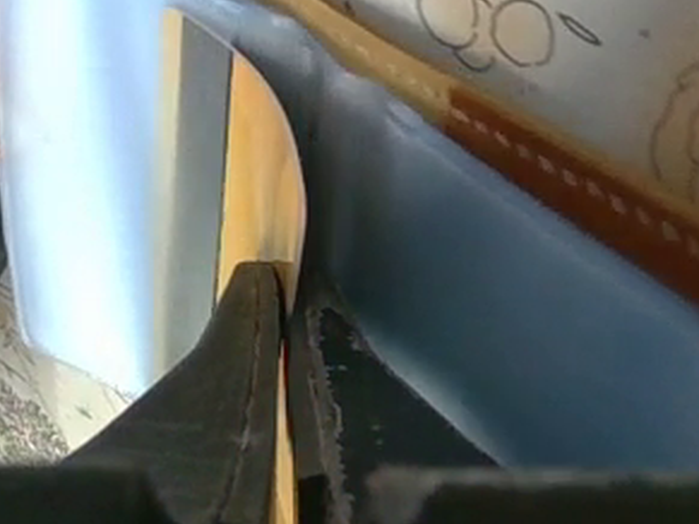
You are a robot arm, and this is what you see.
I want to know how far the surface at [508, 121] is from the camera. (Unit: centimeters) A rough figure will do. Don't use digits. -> Twelve centimetres.
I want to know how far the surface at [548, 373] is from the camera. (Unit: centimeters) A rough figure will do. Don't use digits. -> Thirteen centimetres.
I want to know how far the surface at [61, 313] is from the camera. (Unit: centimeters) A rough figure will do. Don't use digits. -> Twenty centimetres.
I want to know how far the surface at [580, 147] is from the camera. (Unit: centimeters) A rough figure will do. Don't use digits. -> Twelve centimetres.
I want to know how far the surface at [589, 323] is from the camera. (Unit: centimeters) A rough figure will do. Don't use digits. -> Twelve centimetres.
